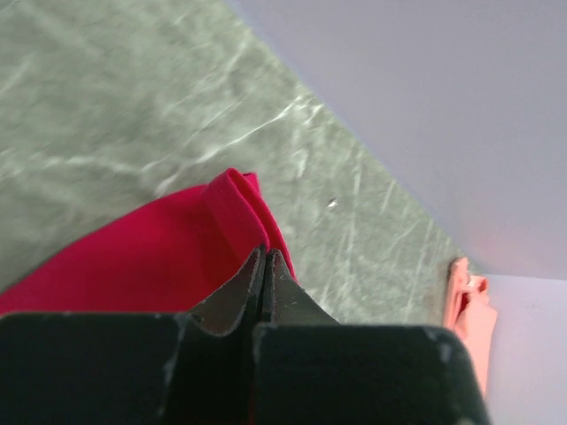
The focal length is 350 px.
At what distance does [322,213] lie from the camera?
1.170 ft

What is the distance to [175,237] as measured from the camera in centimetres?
22.6

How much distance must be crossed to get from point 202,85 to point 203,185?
0.243 feet

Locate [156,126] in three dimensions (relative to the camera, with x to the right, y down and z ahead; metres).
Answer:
(-0.083, -0.058, 0.228)

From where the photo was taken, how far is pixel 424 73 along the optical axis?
0.29m

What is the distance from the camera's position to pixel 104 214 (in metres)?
0.20

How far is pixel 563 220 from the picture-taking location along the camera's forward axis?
0.47 metres

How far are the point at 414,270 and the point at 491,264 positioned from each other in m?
0.33

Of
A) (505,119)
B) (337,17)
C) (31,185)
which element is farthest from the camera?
(505,119)

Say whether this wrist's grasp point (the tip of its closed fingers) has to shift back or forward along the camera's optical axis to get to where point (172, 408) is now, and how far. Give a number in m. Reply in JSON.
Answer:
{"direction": "back", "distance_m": 0.115}

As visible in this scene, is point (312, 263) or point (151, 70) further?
point (312, 263)

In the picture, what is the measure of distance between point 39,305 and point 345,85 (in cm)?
29.8

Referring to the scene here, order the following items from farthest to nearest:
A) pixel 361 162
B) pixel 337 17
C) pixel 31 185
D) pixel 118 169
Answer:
pixel 361 162 → pixel 337 17 → pixel 118 169 → pixel 31 185

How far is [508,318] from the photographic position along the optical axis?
752mm

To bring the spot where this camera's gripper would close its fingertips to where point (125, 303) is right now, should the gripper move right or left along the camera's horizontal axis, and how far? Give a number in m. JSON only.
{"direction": "left", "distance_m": 0.086}

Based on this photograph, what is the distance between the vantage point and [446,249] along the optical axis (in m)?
0.63

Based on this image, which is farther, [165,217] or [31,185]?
[165,217]

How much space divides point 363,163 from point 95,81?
0.990ft

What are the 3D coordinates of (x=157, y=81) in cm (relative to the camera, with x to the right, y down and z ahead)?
(-8.3, -8.9, 22.8)

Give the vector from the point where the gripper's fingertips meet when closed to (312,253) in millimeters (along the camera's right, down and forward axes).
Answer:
(36, 21, 196)

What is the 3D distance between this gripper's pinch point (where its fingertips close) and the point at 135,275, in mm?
103

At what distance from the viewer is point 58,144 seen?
0.19 metres

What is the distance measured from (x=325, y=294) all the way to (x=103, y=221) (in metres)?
0.23

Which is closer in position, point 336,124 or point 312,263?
point 312,263

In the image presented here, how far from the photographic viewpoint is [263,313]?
0.08m

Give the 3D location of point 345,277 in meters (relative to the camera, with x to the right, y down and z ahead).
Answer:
(0.070, 0.070, 0.387)

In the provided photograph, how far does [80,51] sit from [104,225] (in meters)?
0.10
